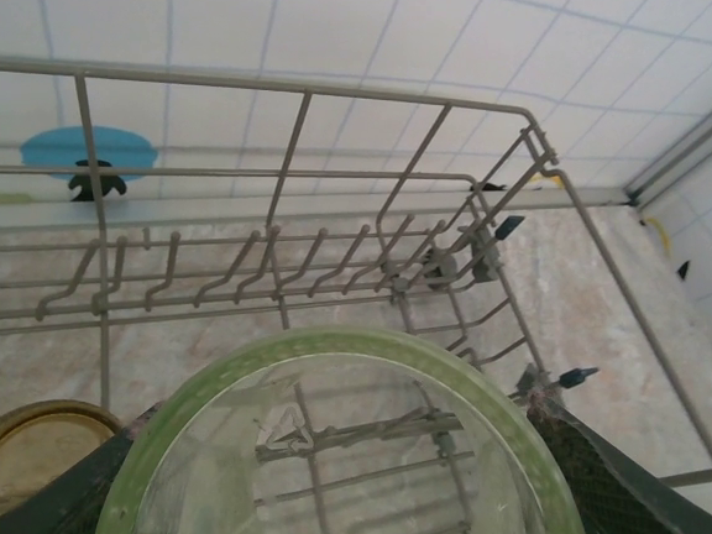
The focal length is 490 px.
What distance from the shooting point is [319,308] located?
378mm

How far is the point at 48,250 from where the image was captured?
33.3 centimetres

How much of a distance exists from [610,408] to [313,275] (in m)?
0.28

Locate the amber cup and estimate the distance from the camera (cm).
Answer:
(21,457), 14.8 cm

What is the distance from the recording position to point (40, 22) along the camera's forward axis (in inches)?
10.24

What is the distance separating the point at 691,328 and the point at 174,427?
1.884ft

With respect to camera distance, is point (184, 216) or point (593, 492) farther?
point (184, 216)

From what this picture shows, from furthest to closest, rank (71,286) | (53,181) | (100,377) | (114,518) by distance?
(53,181)
(71,286)
(100,377)
(114,518)

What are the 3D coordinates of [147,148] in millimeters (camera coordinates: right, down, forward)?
(-158, -89, 360)

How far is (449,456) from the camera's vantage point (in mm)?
318

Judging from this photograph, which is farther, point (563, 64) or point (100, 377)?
point (563, 64)

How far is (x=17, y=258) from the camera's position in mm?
323

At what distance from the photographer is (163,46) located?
0.29m

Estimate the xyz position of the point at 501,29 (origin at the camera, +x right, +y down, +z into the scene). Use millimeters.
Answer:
(108, -177, 358)

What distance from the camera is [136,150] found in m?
0.36

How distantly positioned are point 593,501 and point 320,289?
0.31m

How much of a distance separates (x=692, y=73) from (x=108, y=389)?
576 mm

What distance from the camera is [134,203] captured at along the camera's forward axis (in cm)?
39.4
